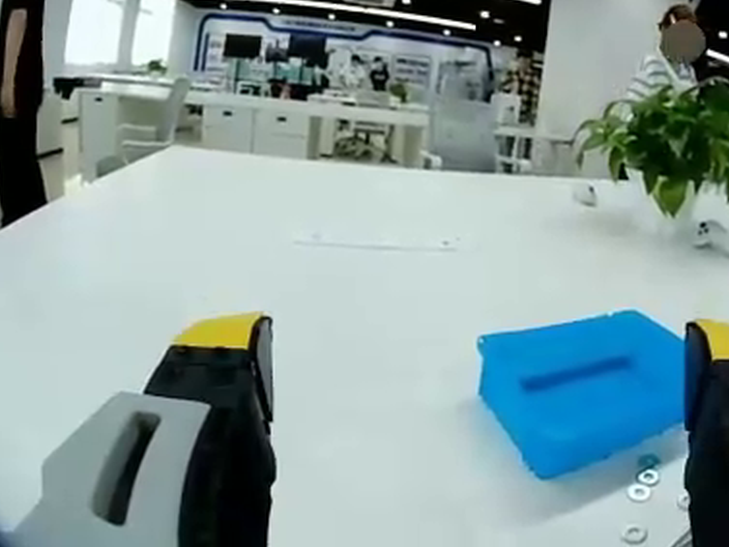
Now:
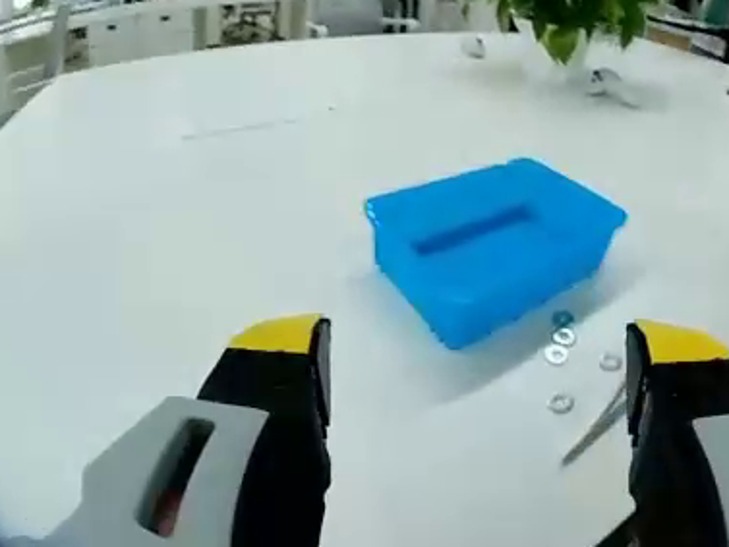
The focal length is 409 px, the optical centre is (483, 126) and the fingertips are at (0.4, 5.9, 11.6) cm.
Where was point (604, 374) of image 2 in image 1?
[680, 512]
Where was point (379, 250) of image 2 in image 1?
[485, 382]
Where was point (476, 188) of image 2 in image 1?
[582, 335]
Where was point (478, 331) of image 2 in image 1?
[568, 464]
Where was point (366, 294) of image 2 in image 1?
[470, 421]
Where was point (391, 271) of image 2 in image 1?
[493, 402]
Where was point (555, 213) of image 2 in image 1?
[653, 364]
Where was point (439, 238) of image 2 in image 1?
[544, 378]
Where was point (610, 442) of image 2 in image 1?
out of view
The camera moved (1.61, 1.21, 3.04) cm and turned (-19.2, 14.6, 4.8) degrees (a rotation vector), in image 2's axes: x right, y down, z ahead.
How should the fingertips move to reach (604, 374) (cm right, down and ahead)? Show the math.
Same point in image 1: (680, 512)
Lens distortion: too large to triangulate
Depth ≈ 21.4 cm
Right of the camera ≈ 7.6 cm
Down from the camera ≈ 15.5 cm
From the fingertips = (right, down, depth) - fingertips = (7.6, 15.5, 21.4) - (0.4, 5.9, 11.6) = (7.2, 9.6, 9.8) cm
Would closing now pinch that exact spot? no
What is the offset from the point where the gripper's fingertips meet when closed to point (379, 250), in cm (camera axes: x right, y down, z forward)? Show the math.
Same point in image 1: (485, 382)
Lens distortion: too large to triangulate
Depth ≈ 27.5 cm
Right of the camera ≈ -7.4 cm
Down from the camera ≈ 8.8 cm
From the fingertips = (right, down, depth) - fingertips = (-7.4, 8.8, 27.5) - (0.4, 5.9, 11.6) = (-7.8, 2.9, 15.9) cm
Would closing now pinch that exact spot? no
